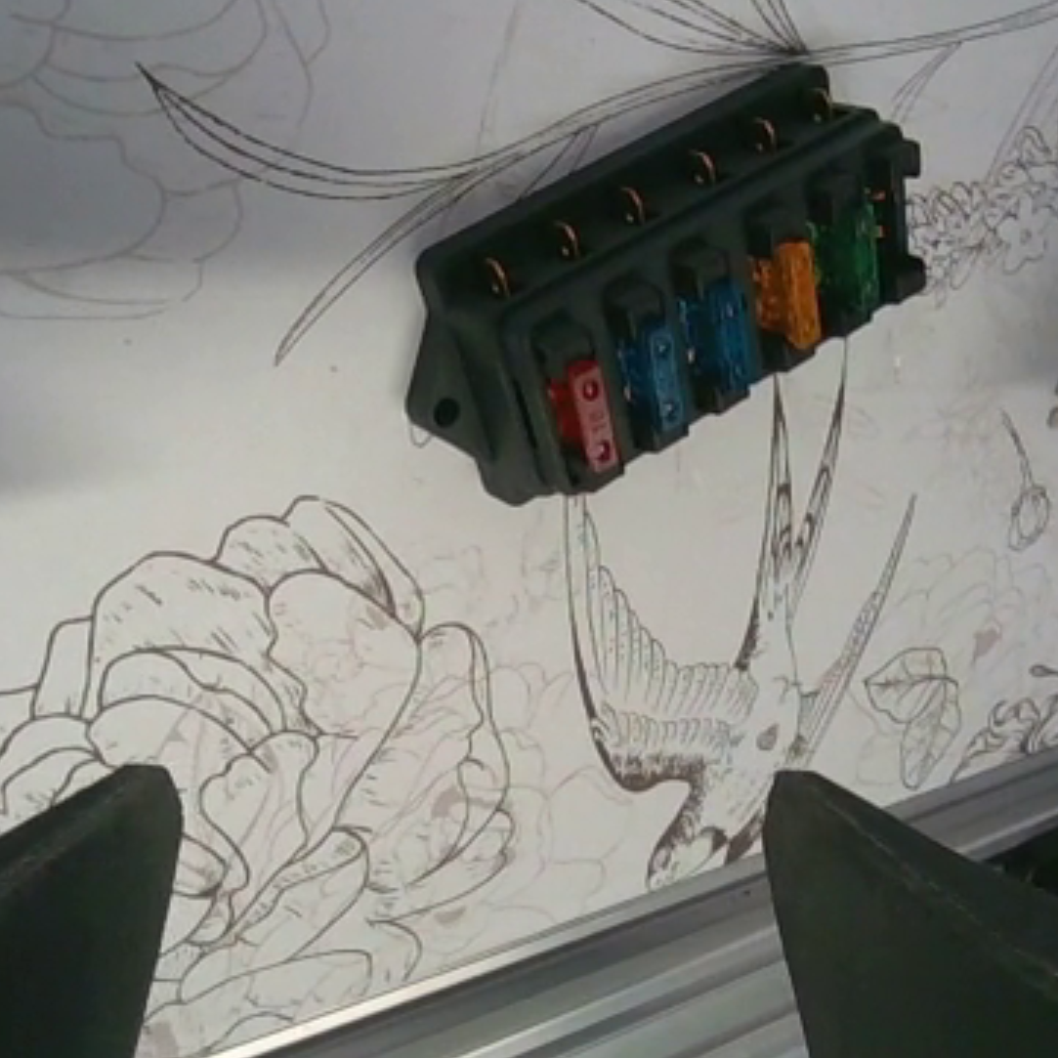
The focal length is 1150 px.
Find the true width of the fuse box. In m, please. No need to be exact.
0.05 m.
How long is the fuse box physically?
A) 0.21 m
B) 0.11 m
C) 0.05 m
B
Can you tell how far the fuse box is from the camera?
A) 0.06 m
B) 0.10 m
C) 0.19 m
C
